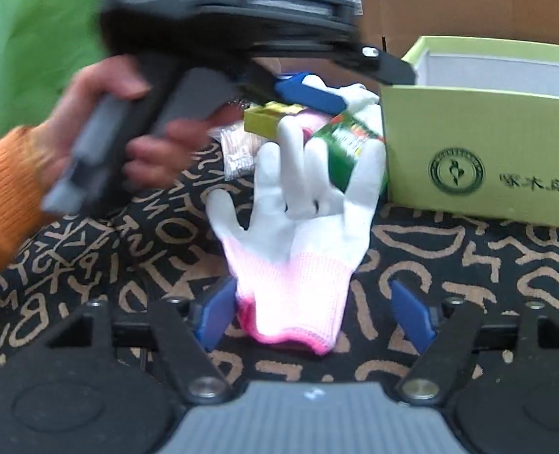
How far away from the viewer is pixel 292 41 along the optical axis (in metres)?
0.151

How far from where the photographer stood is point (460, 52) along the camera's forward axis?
0.867 ft

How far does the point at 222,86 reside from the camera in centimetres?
18.1

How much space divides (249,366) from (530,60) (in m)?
0.315

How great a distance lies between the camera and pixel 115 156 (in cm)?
17.8

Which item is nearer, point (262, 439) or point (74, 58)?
point (262, 439)

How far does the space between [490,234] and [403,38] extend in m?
0.244

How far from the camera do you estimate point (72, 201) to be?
0.575ft

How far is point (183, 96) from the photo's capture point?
0.596ft

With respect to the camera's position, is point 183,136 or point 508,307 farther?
point 183,136

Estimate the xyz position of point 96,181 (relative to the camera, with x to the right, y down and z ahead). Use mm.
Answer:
(-100, -23, 179)

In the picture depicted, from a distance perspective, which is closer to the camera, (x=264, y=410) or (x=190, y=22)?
(x=264, y=410)

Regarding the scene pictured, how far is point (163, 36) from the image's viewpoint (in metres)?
0.157

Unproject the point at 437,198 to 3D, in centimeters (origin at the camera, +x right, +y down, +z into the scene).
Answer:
(9.7, -1.7, 20.8)

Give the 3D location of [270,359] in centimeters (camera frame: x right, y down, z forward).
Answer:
(-0.5, 6.1, 16.0)

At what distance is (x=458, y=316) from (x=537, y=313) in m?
0.022

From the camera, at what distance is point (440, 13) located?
0.290m

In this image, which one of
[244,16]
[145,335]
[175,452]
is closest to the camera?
[175,452]

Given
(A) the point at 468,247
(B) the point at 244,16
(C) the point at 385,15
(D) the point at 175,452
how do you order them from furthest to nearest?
(C) the point at 385,15 > (A) the point at 468,247 > (B) the point at 244,16 > (D) the point at 175,452

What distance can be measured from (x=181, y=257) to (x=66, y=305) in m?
0.091

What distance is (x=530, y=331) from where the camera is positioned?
0.069 metres

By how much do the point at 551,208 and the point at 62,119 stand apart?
0.294 meters

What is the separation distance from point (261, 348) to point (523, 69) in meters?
0.299
